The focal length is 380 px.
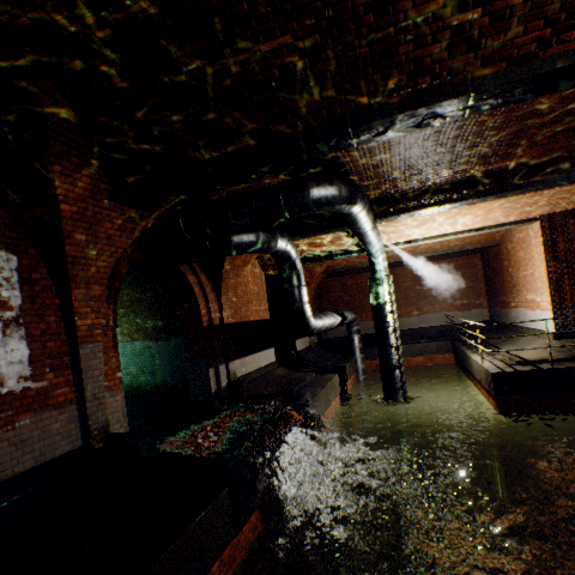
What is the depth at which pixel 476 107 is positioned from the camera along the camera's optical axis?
455cm

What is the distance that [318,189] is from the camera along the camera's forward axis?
6.65m

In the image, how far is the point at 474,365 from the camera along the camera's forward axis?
13413 mm

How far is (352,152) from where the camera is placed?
6.27m

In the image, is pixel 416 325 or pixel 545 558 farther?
pixel 416 325

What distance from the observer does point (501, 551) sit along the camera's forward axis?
997 centimetres

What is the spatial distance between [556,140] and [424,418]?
16778mm

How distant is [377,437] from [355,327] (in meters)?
6.22

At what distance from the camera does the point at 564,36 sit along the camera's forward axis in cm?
386

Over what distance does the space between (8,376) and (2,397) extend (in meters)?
0.27

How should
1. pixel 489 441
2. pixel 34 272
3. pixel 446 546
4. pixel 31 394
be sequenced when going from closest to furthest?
pixel 31 394, pixel 34 272, pixel 446 546, pixel 489 441

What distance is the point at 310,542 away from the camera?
8366 mm

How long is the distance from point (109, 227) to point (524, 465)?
11929mm

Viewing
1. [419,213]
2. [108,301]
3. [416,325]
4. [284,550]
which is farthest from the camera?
[416,325]

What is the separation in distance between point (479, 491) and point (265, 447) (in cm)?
956

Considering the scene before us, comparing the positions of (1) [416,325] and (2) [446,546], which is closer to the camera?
(2) [446,546]

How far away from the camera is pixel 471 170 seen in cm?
795

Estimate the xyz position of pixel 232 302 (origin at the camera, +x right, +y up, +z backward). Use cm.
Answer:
(-170, -50, -1176)

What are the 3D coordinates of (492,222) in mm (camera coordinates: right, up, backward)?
(6680, 2069, -13040)

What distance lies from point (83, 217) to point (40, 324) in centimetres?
166

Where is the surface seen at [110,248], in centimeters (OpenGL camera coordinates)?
(-289, 62, -620)

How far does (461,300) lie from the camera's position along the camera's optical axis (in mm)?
22495

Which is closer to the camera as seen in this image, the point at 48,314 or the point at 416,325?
the point at 48,314
